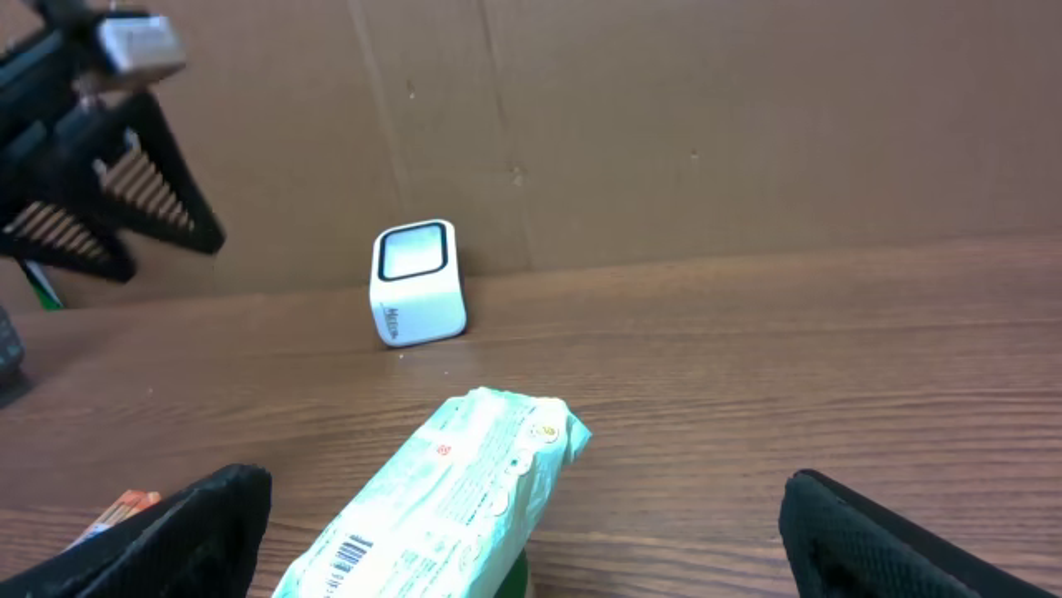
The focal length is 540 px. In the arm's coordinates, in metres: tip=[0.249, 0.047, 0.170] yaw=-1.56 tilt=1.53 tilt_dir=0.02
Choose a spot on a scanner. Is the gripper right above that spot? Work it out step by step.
Scanner: pixel (415, 284)
Spot straight below the gripper: below the picture
Offset right in the picture: about -0.136 m
Offset up in the picture: about 0.404 m
Picture right, in the arm's axes = (cos(yaw), sin(yaw)) = (cos(-1.56), sin(-1.56)) = (0.011, -1.000)
Picture up, in the arm's axes = (-sin(yaw), cos(yaw)) = (1.000, 0.011)
Move = offset right * picture right + offset up * picture up = -0.136 * (0.011, -1.000) + 0.404 * (1.000, 0.011) = (0.403, 0.140) m
Goal = tip + move = (0.249, 0.047) + (0.403, 0.140) = (0.652, 0.187) m
Length of the move = sqrt(0.403^2 + 0.140^2) = 0.427 m
Lined up (within 0.02 m)? 0.427 >= 0.02, so no
